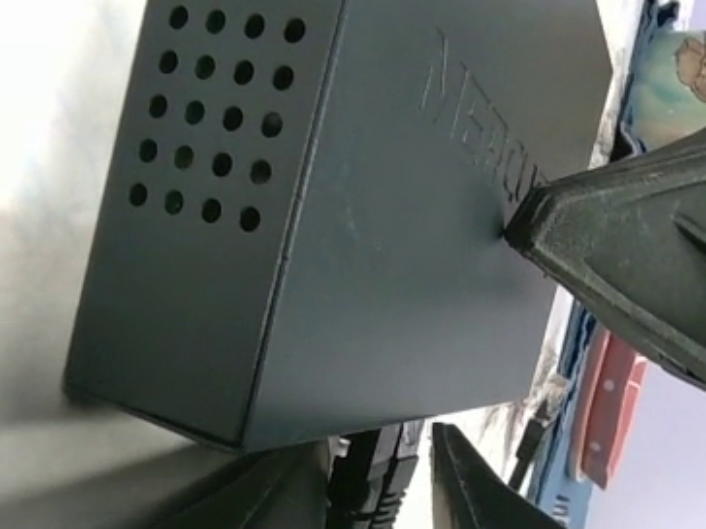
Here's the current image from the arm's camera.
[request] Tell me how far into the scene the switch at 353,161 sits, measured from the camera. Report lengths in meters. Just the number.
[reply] 0.087
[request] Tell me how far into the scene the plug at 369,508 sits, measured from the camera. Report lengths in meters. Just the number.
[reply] 0.143
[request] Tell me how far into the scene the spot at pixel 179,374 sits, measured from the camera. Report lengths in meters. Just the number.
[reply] 0.081
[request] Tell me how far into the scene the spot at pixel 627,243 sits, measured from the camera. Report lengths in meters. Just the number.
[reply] 0.154
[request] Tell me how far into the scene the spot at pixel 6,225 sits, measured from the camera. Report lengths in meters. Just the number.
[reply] 0.078
